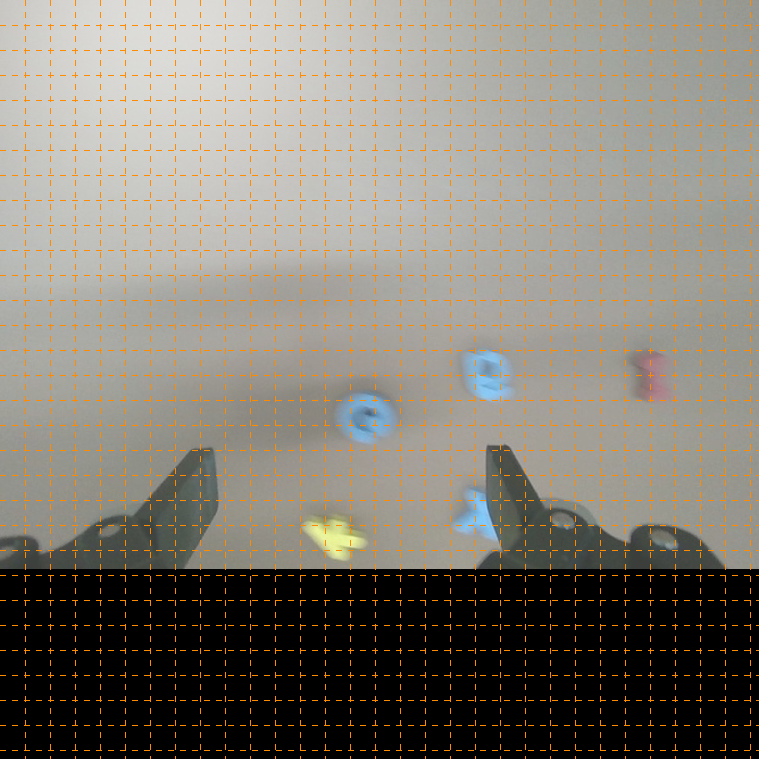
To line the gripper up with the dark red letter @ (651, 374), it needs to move 19.5 cm to the right.
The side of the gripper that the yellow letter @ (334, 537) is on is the left.
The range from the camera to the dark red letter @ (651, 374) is 30.9 cm.
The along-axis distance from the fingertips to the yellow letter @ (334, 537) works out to 12.7 cm.
